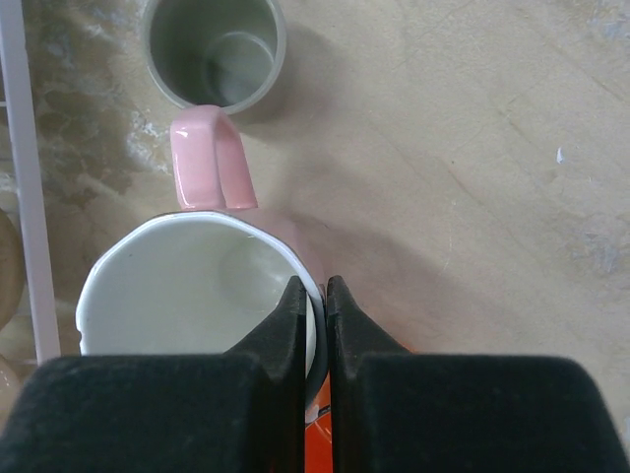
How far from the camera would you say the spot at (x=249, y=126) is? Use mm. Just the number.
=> 226
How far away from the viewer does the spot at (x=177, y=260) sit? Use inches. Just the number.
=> 5.9
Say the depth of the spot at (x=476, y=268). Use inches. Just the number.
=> 9.1
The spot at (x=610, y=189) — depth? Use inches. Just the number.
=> 8.7
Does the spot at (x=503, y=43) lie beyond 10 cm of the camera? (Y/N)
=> Y.
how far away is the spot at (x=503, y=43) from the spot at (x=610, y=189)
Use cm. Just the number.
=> 10.4
